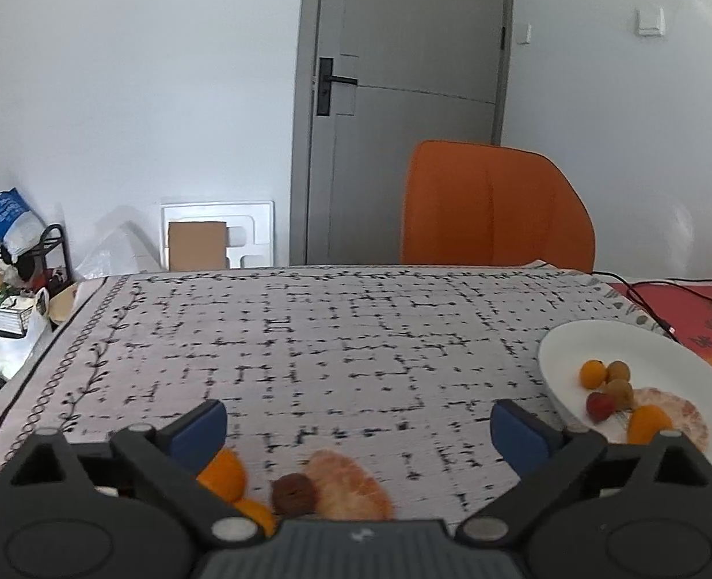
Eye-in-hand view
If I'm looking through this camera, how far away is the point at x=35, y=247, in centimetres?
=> 138 centimetres
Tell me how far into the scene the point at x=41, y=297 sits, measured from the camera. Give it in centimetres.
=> 131 centimetres
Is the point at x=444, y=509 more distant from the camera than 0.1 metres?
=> Yes
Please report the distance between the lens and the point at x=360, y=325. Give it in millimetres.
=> 414 millimetres
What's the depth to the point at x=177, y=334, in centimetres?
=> 38 centimetres
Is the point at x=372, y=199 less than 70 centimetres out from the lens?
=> No
